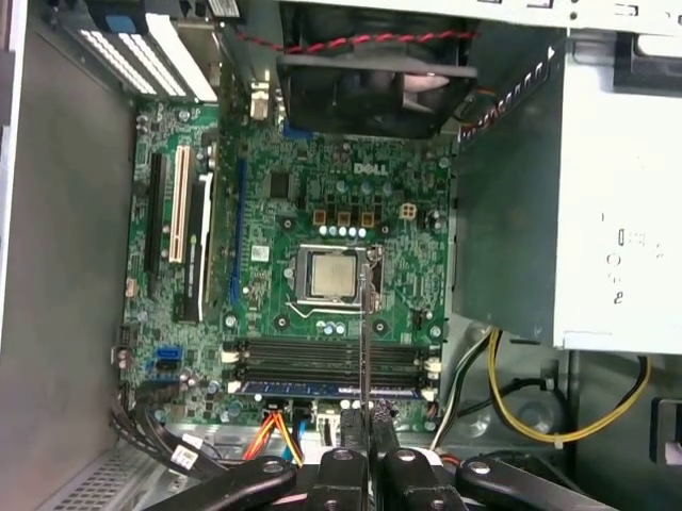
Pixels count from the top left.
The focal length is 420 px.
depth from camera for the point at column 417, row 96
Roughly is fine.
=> around 24 centimeters
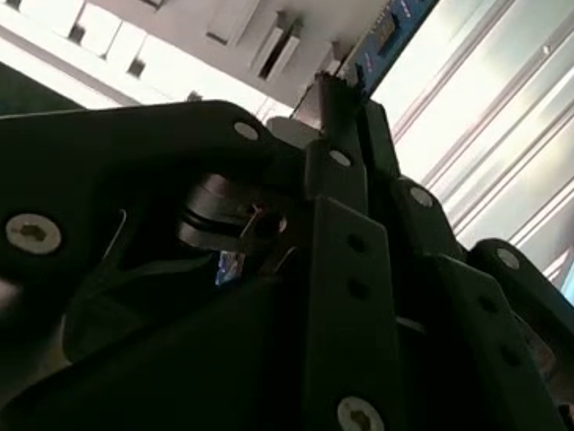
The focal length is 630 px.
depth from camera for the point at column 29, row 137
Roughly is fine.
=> around 9 centimeters
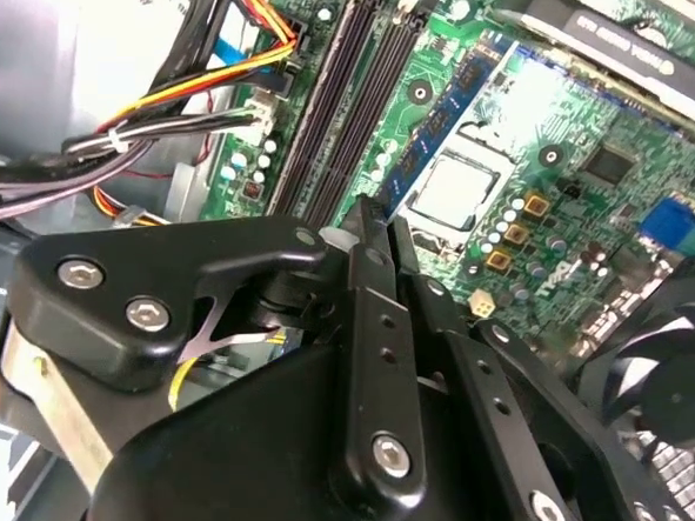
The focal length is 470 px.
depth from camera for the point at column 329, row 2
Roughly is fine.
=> around 20 centimeters
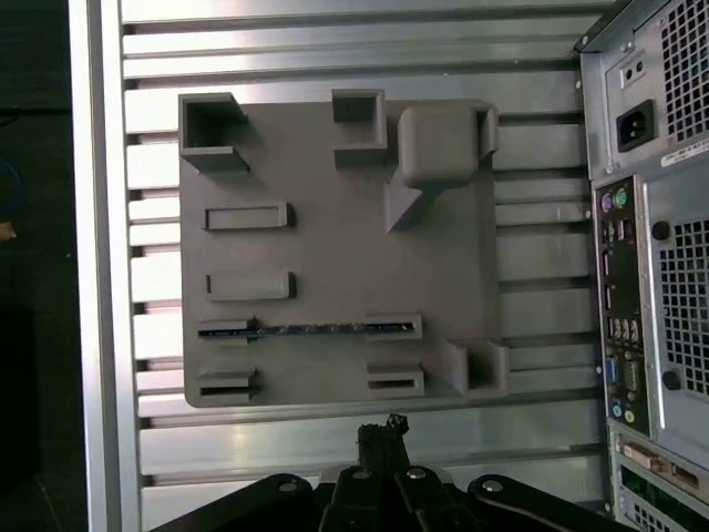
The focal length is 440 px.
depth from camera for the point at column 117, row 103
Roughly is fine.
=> around 31 centimeters
